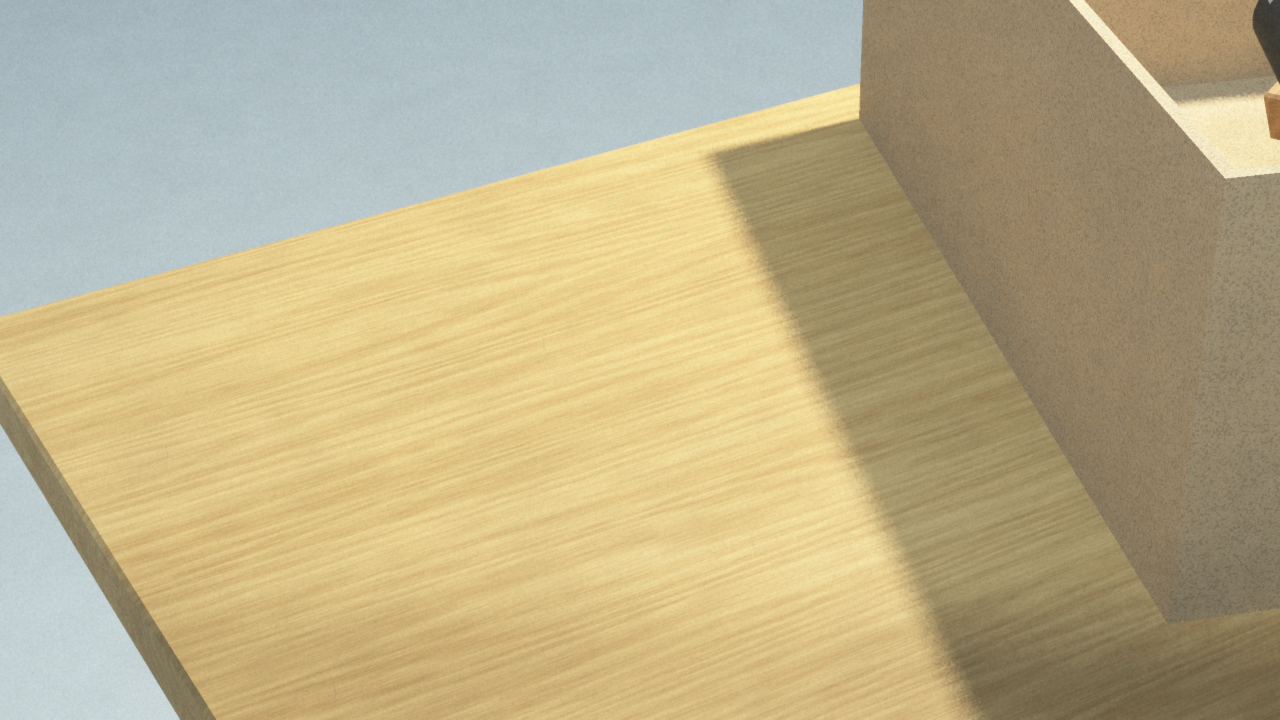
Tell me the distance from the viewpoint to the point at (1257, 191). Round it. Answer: 70 centimeters.
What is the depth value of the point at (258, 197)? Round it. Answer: 245 centimeters.
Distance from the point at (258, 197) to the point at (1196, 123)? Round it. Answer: 151 centimeters.
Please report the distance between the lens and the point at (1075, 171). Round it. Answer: 82 centimeters.
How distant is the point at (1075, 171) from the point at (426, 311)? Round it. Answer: 29 centimeters.
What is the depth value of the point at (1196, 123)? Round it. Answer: 110 centimeters.
